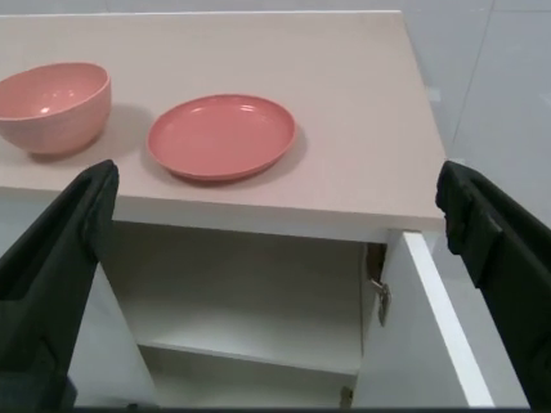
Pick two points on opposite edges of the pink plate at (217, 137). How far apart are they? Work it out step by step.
True size ≈ 16.9 cm
Endpoints: (148, 142), (295, 132)
Size in pixels = sqrt((295 - 148)^2 + (142 - 132)^2) = 147 px
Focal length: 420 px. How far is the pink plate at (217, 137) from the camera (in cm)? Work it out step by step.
Depth = focal length * true size / size in pixels = 420 * 16.9 / 147 = 48.3 cm
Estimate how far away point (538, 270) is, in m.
0.082
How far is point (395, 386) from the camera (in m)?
0.429
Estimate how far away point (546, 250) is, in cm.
9.0
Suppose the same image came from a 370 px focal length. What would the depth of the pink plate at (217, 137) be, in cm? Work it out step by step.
Depth = focal length * true size / size in pixels = 370 * 16.9 / 147 = 42.5 cm
